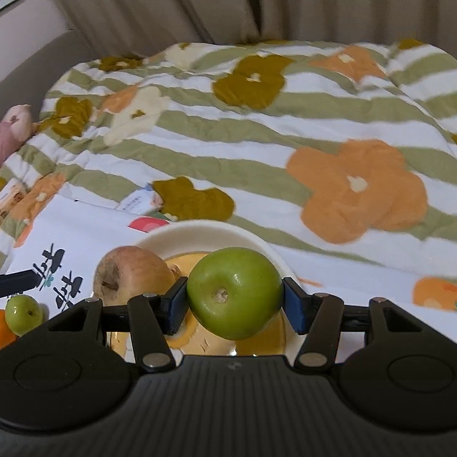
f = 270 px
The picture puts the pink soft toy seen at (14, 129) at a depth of 0.761 meters.
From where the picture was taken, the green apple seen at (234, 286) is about 0.115 meters away.
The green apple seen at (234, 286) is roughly 0.044 meters across.
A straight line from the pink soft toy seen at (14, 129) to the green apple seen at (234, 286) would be 1.171 meters long.
